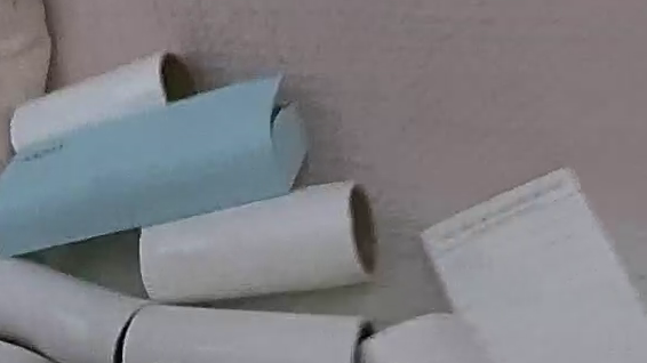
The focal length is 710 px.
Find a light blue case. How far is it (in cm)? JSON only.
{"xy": [228, 146], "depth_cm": 29.6}
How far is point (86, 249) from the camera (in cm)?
36.5
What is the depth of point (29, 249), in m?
0.348
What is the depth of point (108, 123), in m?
0.338
